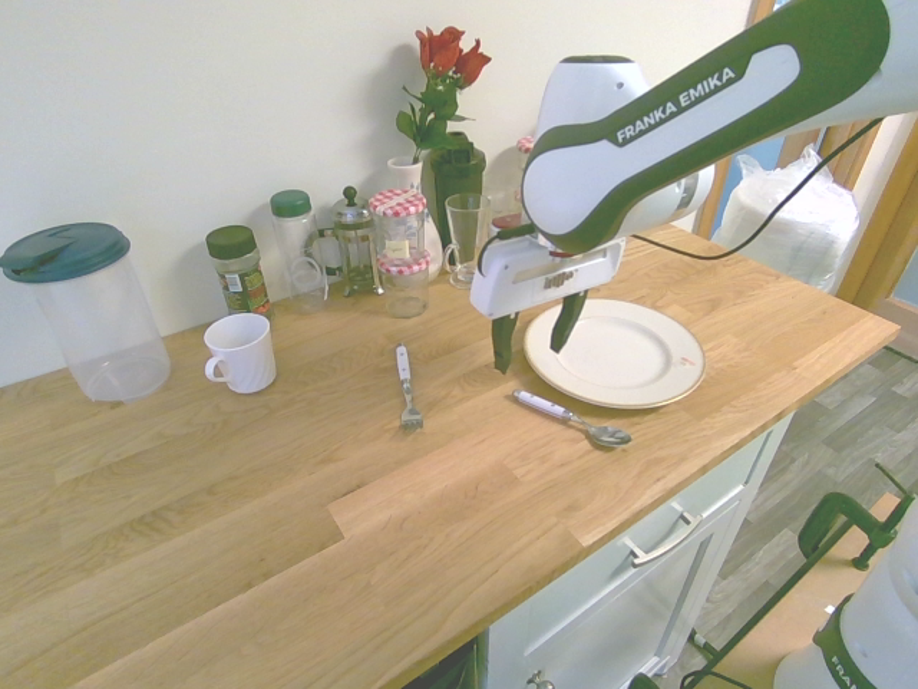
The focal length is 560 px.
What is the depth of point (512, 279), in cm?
59.0
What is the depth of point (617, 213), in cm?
40.7
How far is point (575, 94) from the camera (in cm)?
49.3
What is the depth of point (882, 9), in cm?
28.3
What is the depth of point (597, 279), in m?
0.667
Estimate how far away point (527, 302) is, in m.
0.620
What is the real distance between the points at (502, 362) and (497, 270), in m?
0.150
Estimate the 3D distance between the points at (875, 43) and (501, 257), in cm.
33.3
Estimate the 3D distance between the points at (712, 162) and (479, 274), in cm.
26.9
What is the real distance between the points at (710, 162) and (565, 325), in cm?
35.7
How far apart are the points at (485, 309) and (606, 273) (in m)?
0.174
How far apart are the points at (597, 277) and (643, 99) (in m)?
0.311
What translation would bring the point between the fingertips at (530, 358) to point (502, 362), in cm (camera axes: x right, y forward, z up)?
-3.7, -3.4, -0.4
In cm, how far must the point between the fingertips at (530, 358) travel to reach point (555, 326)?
5.3
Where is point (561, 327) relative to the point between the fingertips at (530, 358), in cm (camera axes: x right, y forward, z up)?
3.9, -0.5, 3.8
